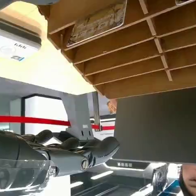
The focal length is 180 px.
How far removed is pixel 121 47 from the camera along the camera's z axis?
207 millimetres

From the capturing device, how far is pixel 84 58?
9.00 inches

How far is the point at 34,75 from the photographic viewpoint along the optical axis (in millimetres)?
547

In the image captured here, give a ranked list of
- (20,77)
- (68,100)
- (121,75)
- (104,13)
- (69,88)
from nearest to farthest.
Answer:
(104,13)
(121,75)
(20,77)
(69,88)
(68,100)

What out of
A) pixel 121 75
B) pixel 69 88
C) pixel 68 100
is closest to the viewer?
pixel 121 75

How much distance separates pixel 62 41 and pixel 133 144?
8.21 inches

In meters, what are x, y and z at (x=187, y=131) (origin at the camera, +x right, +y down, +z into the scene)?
(0.133, 0.051, 0.286)

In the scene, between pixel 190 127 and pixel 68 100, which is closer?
pixel 190 127

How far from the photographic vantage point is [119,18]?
14.6 cm

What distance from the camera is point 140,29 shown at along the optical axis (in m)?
0.201

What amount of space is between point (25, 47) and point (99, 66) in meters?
0.166

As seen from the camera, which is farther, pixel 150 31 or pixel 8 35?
pixel 8 35

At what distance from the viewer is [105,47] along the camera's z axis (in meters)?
0.217

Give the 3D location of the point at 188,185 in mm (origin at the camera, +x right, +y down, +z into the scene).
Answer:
(375, 366, 785)

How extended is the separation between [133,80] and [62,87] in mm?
483

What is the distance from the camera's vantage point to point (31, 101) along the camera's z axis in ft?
11.706

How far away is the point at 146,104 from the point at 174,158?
0.104 metres

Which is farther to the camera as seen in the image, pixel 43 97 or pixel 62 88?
pixel 43 97

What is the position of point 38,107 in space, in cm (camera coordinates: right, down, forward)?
(-122.0, 20.3, 347.8)

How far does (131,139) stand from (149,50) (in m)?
0.166

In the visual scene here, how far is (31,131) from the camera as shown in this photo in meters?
3.681

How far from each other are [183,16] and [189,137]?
0.580 ft

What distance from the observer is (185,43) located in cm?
19.8
